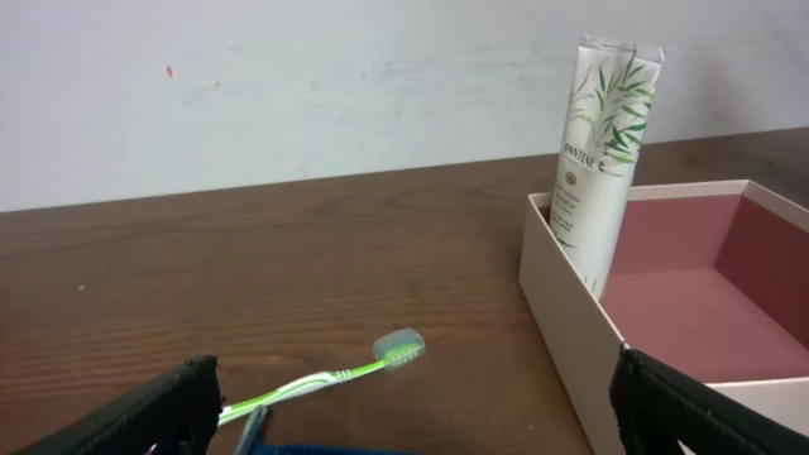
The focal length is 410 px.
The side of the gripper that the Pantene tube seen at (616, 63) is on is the right.
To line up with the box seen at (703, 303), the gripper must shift right.
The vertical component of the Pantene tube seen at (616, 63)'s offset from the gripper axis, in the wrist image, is 0.054 m up.
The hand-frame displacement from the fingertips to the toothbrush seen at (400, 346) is 0.006 m left, 0.149 m down and 0.174 m forward.
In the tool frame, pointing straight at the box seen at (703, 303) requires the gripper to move down.
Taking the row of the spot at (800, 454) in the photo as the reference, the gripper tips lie above it.
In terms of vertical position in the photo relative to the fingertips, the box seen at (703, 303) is further up.
